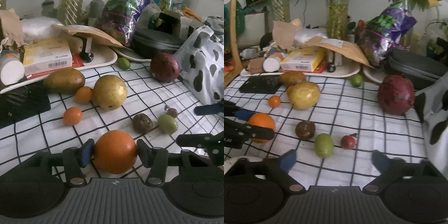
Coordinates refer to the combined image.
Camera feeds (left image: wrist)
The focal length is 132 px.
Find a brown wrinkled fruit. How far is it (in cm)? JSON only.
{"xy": [142, 125], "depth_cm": 19.7}
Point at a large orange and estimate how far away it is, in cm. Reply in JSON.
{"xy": [115, 151], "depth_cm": 12.2}
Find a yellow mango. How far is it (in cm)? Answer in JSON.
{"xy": [110, 92], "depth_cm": 19.0}
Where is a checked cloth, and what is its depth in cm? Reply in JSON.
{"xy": [152, 100], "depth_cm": 26.2}
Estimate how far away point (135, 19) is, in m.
0.32
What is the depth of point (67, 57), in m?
0.25
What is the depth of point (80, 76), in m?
0.22
